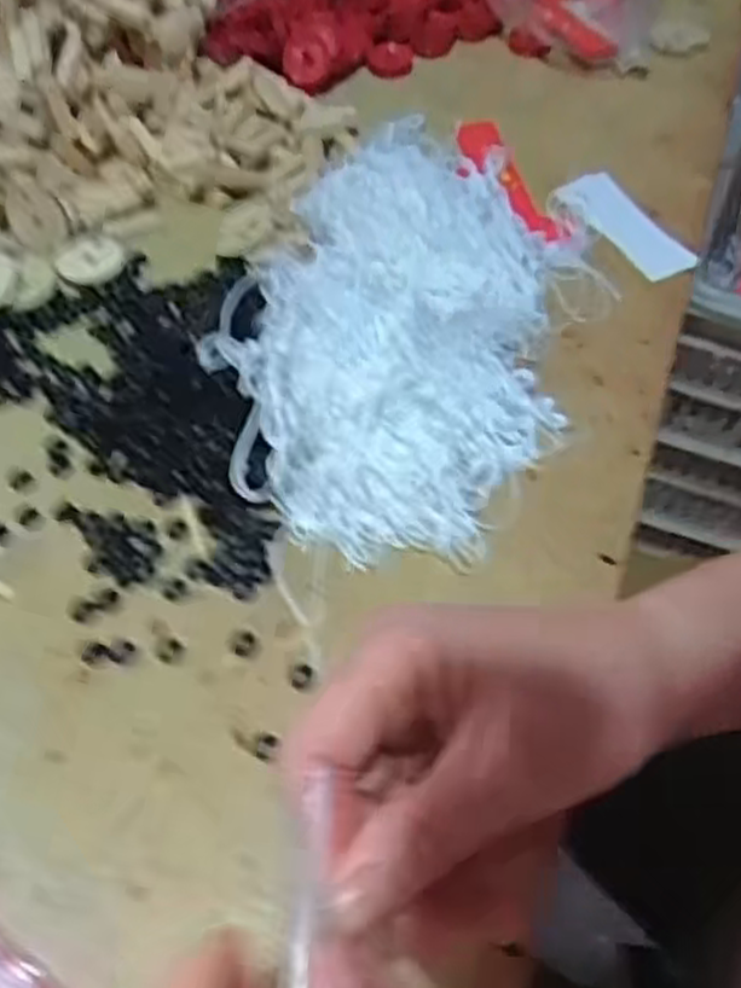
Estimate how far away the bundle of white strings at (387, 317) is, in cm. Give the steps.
Edges: (510, 205), (284, 526)
Actual span ≈ 18.7 cm
Span in the image = √((510 - 284)² + (526 - 205)²) = 393 px
Focal length ≈ 970 px
Depth = focal length × actual span / span in the image = 970 × 18.7 / 393 = 46.2 cm
